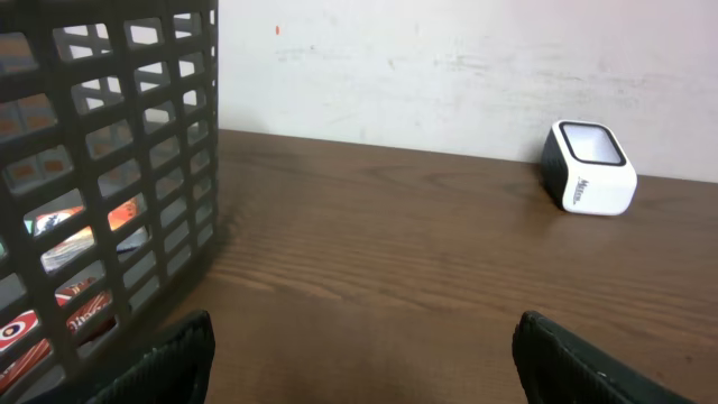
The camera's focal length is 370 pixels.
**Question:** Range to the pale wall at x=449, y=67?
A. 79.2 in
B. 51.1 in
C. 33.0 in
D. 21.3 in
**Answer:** D

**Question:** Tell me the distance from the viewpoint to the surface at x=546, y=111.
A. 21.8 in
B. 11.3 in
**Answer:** A

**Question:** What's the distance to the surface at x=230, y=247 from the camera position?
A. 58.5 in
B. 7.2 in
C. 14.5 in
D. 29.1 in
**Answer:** C

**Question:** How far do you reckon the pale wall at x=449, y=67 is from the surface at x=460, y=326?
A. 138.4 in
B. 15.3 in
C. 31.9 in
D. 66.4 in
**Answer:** B

